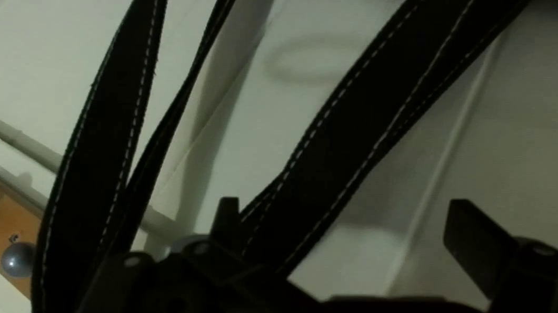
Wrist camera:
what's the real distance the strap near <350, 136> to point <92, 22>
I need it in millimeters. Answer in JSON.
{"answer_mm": 321}
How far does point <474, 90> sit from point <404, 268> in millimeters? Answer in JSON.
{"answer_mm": 123}
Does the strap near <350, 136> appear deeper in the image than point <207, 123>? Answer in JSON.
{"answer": false}
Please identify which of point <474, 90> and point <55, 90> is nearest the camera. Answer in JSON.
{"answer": "point <474, 90>"}
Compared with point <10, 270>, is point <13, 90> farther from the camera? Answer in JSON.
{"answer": true}
